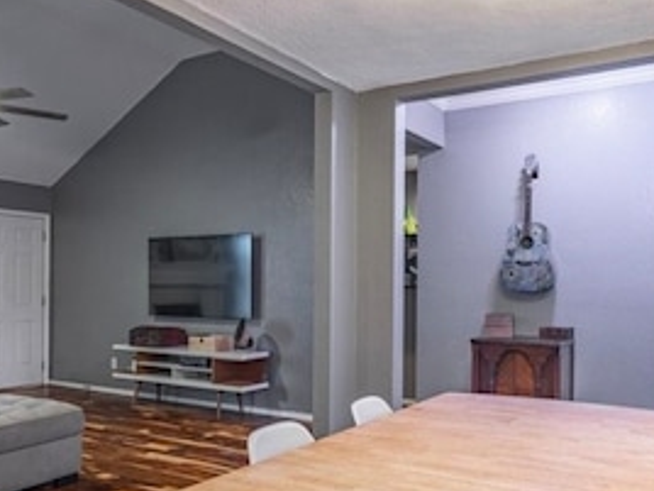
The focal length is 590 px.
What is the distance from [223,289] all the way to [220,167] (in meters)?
1.22

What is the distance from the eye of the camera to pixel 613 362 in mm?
4267

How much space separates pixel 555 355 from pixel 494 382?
50cm

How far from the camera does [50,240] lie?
7.59 m

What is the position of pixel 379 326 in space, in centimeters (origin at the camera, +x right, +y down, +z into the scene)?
(38, 53, 379)

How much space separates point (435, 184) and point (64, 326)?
468cm

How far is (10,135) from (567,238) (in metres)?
5.57

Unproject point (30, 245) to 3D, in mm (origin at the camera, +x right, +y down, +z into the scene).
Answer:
(-3296, 47, 7435)

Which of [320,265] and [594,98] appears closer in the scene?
[320,265]

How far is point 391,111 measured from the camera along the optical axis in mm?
3854

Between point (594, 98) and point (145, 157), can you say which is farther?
point (145, 157)

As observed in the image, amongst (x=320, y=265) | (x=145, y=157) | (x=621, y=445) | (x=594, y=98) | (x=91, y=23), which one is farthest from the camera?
(x=145, y=157)

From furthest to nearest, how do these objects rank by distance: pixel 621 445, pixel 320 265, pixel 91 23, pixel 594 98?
pixel 91 23 → pixel 594 98 → pixel 320 265 → pixel 621 445

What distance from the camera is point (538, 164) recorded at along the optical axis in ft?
15.5

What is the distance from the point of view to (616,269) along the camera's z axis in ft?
14.1

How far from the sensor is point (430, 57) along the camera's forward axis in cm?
332

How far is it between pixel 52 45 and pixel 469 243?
13.2 feet

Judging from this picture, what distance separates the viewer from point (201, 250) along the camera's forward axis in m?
6.06

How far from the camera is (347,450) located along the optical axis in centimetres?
172

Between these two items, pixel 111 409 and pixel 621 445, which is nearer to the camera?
pixel 621 445

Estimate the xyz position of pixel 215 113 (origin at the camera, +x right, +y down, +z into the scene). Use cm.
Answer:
(-101, -127, 620)

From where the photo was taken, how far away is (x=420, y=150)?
209 inches

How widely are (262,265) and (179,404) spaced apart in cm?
166
